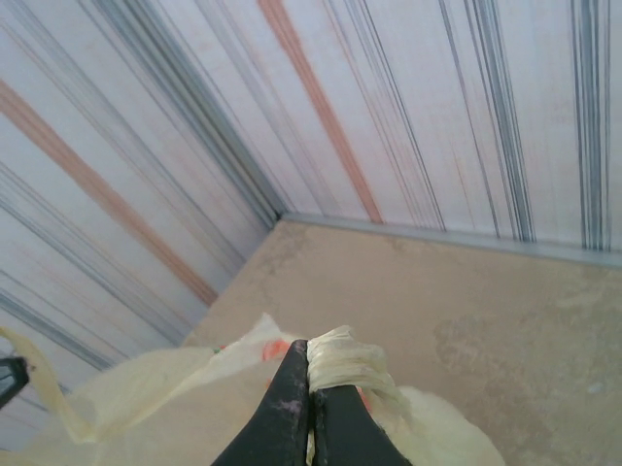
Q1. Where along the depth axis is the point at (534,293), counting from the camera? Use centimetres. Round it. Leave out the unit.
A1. 48

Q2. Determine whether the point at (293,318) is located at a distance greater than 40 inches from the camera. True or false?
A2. false

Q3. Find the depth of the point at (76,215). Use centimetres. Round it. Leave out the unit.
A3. 66

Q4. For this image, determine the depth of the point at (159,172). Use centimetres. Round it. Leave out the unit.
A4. 75

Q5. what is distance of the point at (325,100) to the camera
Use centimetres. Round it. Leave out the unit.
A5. 59

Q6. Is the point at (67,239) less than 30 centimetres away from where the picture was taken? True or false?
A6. false

